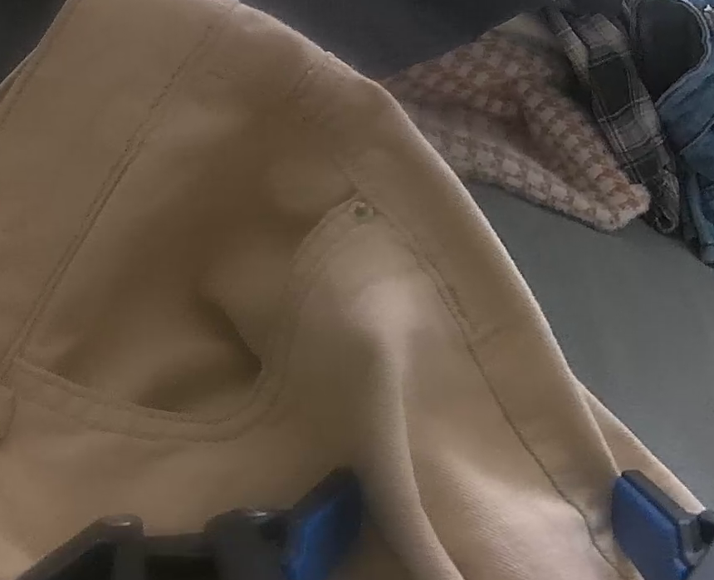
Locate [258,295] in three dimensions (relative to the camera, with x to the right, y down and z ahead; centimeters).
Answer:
(-2.4, 0.1, 14.7)

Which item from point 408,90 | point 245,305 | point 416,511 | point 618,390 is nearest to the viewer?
point 416,511

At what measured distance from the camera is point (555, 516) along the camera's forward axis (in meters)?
0.125

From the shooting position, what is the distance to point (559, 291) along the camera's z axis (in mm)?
248

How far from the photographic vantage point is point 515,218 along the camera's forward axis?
28.3 cm

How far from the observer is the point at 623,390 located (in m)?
0.211

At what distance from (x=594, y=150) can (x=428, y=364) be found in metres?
0.220

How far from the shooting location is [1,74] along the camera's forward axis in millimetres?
197

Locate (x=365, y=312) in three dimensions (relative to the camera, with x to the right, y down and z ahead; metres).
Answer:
(0.002, 0.005, 0.131)

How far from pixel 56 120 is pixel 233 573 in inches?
4.28

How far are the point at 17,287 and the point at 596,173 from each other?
27.6cm

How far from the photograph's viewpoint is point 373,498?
12.5 cm

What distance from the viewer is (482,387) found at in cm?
13.8

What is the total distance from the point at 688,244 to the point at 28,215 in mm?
350

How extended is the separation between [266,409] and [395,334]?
3.8 cm

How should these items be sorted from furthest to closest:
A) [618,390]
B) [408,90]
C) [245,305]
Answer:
[408,90] → [618,390] → [245,305]

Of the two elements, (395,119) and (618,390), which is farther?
(618,390)

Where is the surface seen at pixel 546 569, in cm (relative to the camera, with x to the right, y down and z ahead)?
(3.9, 6.0, 11.7)

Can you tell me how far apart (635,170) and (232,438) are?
9.96 inches

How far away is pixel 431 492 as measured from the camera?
0.413ft

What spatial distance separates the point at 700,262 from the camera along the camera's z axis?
0.325m

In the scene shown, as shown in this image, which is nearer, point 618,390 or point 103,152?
point 103,152

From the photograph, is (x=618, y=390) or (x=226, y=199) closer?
(x=226, y=199)
